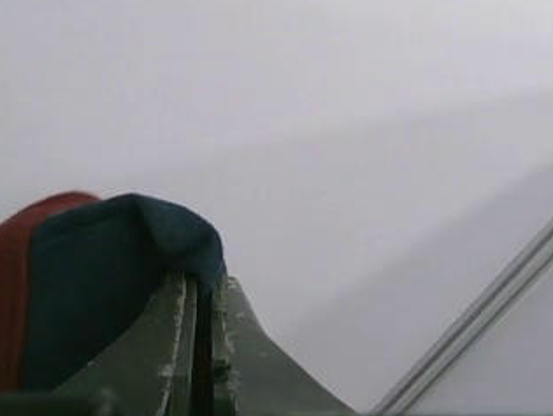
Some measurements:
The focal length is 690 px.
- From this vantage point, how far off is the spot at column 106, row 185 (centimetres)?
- About 63.3 cm
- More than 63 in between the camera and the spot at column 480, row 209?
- No
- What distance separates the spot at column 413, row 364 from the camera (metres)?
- About 1.019 m
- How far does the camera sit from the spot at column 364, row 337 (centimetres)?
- About 93.3 cm
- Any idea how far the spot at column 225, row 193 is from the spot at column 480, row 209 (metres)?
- About 0.351 m
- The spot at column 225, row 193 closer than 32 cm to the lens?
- No
